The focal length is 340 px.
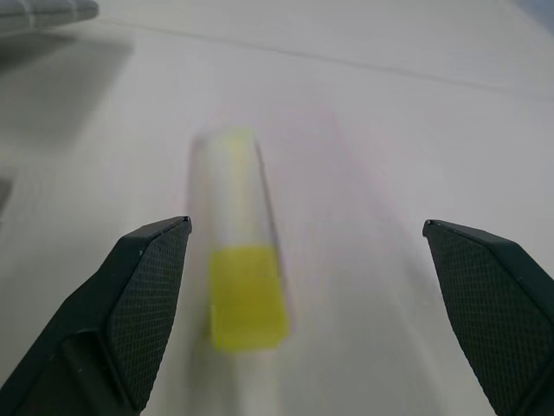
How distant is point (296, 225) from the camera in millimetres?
163

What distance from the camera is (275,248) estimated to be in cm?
15.2

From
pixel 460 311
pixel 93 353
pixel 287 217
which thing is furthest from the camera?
pixel 287 217

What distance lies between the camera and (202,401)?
0.355 feet

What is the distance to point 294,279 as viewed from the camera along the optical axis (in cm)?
14.4

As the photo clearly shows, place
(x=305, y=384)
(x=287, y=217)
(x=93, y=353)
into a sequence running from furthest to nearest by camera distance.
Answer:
1. (x=287, y=217)
2. (x=305, y=384)
3. (x=93, y=353)

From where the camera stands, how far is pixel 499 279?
69 mm

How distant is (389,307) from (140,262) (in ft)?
0.351

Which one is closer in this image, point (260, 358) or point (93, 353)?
point (93, 353)

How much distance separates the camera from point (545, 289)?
6.2cm

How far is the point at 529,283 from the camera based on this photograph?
2.50 inches

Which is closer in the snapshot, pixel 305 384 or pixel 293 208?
pixel 305 384

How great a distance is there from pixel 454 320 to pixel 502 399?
2.1 centimetres

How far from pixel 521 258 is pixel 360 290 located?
80 millimetres

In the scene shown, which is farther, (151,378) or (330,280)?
(330,280)

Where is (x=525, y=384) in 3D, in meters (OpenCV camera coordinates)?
(0.046, 0.032, 0.061)

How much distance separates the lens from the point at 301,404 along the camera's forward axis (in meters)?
0.115

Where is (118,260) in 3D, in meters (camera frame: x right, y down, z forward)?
(-0.031, 0.011, 0.068)

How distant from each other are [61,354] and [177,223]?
1.83 inches

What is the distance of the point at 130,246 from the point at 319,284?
0.300 feet

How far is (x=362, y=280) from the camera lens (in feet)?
0.485

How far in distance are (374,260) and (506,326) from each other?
0.293ft

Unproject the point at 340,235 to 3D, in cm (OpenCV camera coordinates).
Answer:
(3.2, 1.3, 16.3)
